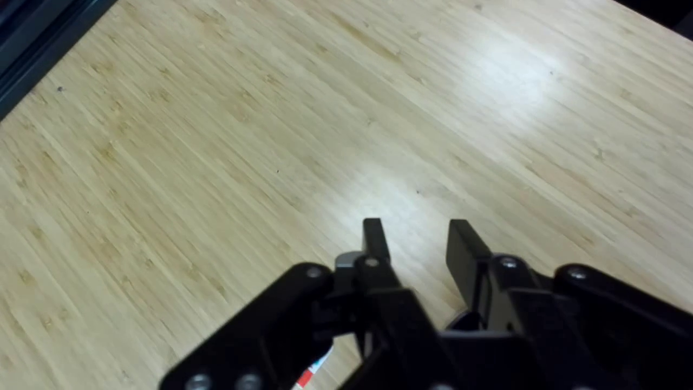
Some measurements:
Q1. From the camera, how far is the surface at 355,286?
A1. ~12.0 centimetres

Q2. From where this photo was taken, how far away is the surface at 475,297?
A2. ~13.9 centimetres

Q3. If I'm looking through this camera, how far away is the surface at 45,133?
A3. ~37.7 centimetres

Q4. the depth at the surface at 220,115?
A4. ~34.5 centimetres

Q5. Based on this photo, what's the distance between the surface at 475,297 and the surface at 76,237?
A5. ~34.8 centimetres

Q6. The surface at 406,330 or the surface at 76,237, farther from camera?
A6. the surface at 76,237

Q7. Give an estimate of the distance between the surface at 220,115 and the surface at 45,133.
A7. ~17.9 centimetres

